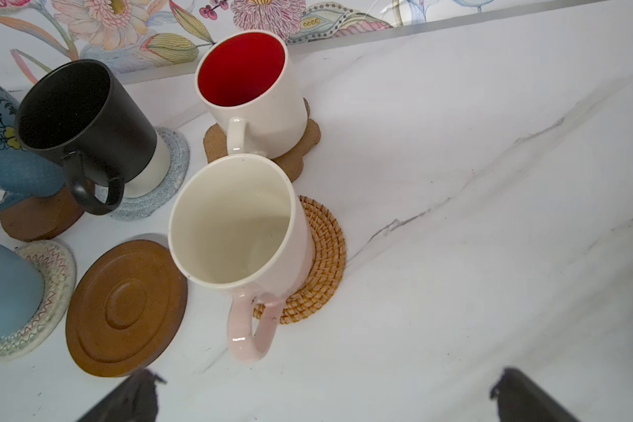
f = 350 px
If this image is rotated 90 degrees clockwise, would the cup end up below or above the gripper? Answer: Above.
After mirroring the image left-to-right, on which side of the gripper, left or right, would the cup sit? Answer: Right.
